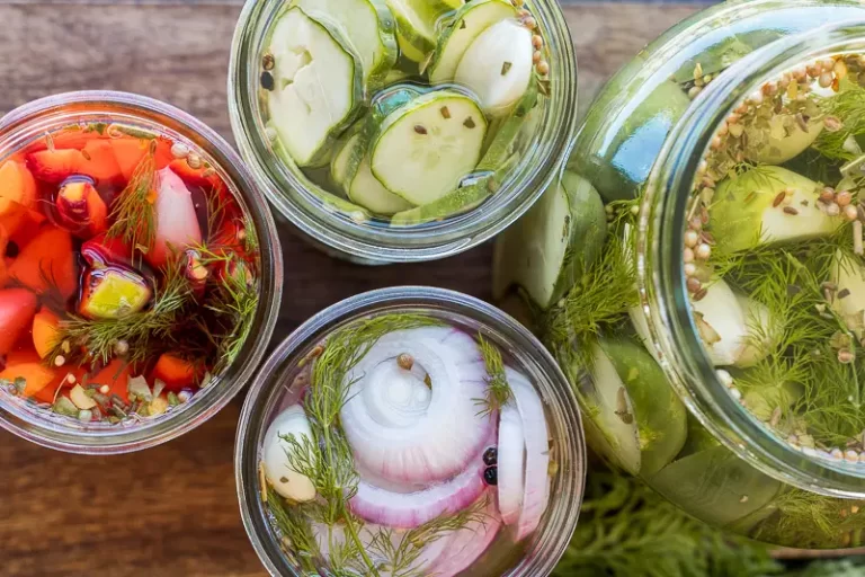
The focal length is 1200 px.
Estimate depth: the red onion slice at 533,453. (in mm)

293

If I'm looking through this camera, how far away is the carrot slice at 47,263? (in mm)

293

Could you estimate how far the cucumber slice at 311,85 is from the camera? (in mm)

278

quick q: the dill frond at 126,326 under 210 mm from the cam?

No.

i need the depth for point 852,454
(in mm)

264

What's the camera depth reading for point 143,410? (in mm)

301

